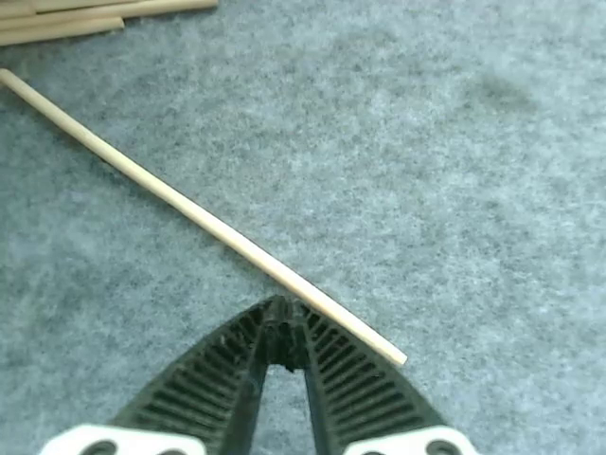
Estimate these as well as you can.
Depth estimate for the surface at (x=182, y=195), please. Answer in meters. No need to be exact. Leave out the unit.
0.16

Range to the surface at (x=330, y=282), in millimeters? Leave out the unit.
151

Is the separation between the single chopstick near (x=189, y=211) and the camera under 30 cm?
Yes.

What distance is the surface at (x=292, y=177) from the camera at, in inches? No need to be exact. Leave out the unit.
6

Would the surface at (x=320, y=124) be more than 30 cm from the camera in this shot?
No.

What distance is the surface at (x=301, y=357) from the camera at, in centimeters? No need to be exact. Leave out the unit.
11

